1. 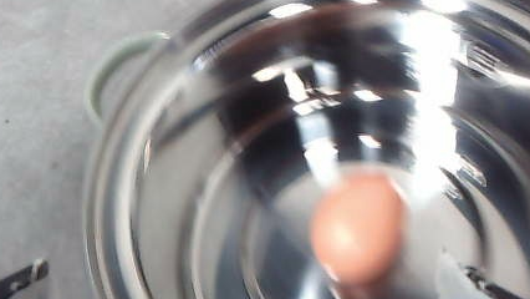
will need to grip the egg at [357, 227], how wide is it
1.8 inches
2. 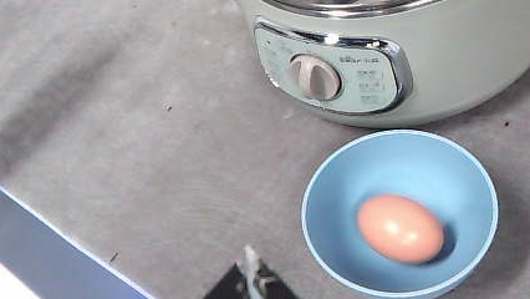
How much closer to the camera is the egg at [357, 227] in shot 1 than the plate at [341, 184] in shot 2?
5.1 inches
